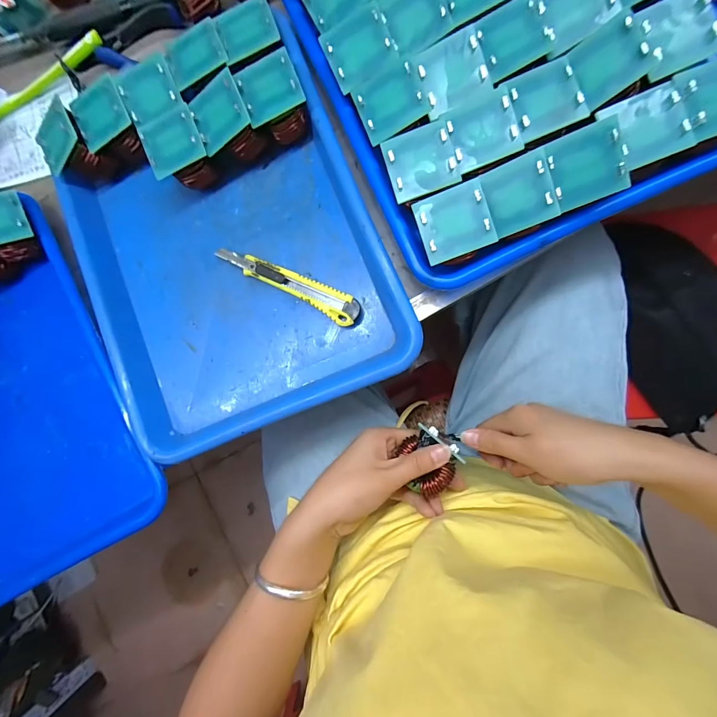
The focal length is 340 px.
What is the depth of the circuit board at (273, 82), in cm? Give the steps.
Edges: (256, 61), (281, 116)
True size across the line of sight ≈ 4.7 cm
Apparent size = √((281 − 256)² + (116 − 61)²) = 60 px
Distance from the camera = focal length × true size / apparent size = 340 × 4.7 / 60 = 26.6 cm
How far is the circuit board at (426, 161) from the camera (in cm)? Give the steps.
Edges: (388, 174), (454, 150)
True size across the line of sight ≈ 5.0 cm
Apparent size = √((454 − 388)² + (174 − 150)²) = 70 px
Distance from the camera = focal length × true size / apparent size = 340 × 5.0 / 70 = 24.3 cm
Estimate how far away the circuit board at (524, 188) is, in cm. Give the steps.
Edges: (510, 161), (534, 226)
True size across the line of sight ≈ 4.6 cm
Apparent size = √((534 − 510)² + (226 − 161)²) = 69 px
Distance from the camera = focal length × true size / apparent size = 340 × 4.6 / 69 = 22.7 cm
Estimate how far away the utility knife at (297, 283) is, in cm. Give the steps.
Edges: (220, 249), (356, 322)
True size across the line of sight ≈ 13.2 cm
Apparent size = √((356 − 220)² + (322 − 249)²) = 154 px
Distance from the camera = focal length × true size / apparent size = 340 × 13.2 / 154 = 29.1 cm
